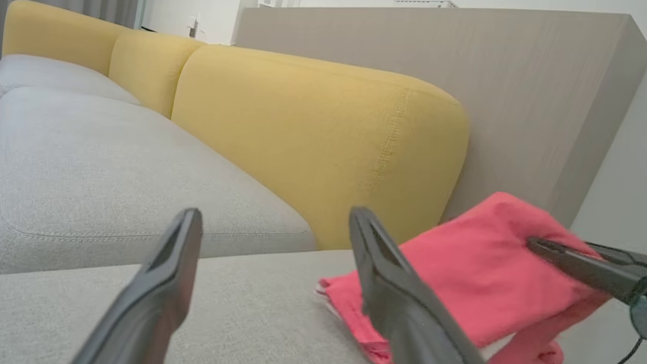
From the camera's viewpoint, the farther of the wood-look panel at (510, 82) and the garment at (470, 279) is the wood-look panel.
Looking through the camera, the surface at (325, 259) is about 544 millimeters away.
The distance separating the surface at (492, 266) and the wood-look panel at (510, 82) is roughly 692 millimeters.
